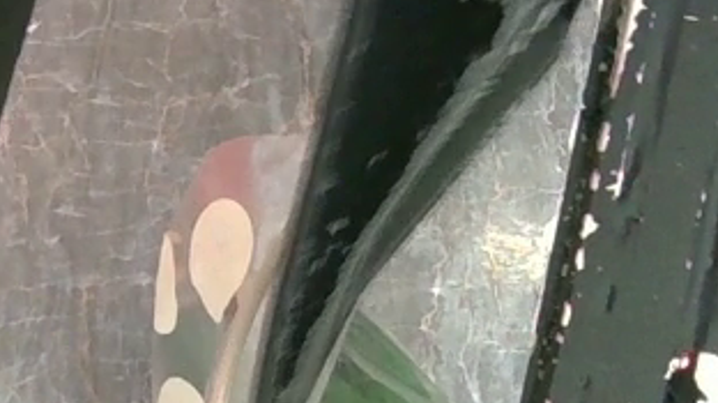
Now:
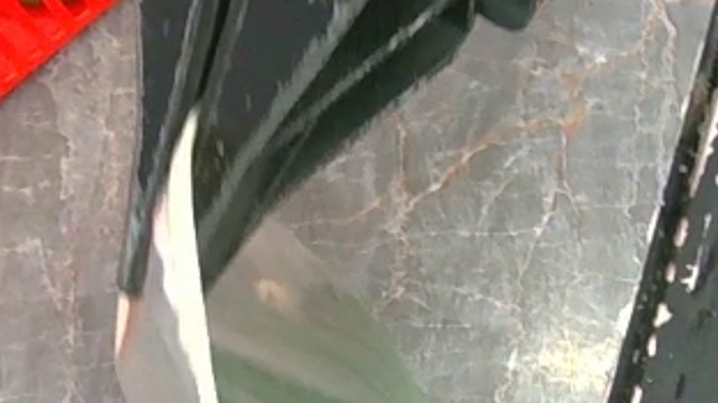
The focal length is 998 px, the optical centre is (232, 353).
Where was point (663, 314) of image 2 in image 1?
[590, 225]
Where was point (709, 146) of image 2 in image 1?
[628, 41]
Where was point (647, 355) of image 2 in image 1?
[576, 269]
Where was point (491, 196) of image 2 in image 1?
hidden
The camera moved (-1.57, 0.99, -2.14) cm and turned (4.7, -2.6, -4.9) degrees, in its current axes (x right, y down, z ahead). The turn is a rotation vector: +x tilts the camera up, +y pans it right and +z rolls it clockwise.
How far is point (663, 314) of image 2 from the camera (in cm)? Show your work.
Match in image 1: (590, 225)
Lens distortion: small
With the camera's turn undone = (590, 225) rotated by (-4.7, 2.6, 4.9) degrees = (646, 339)
Disparity in y = 339 − 314 = 25 px
Pixels from centre = 339 − 353 = -14 px
Depth = (focal length × move down − pixels from centre × move ahead) ÷ disparity = (998 × 0.99 − (-14) × (-2.14)) ÷ 25 = (988.02 − 29.96) ÷ 25 = 958.06 ÷ 25 = 38.3 cm
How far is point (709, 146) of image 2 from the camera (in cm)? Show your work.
Match in image 1: (628, 41)
Lens distortion: small
With the camera's turn undone = (628, 41) rotated by (-4.7, 2.6, 4.9) degrees = (694, 160)
Disparity in x = 694 − 709 = -15 px
Pixels from centre = 694 − 232 = 462 px
Depth = (focal length × move right − pixels from centre × move ahead) ÷ disparity = (998 × (-1.57) − 462 × (-2.14)) ÷ (-15) = (-1566.86 − (-988.68)) ÷ (-15) = -578.18 ÷ (-15) = 38.5 cm
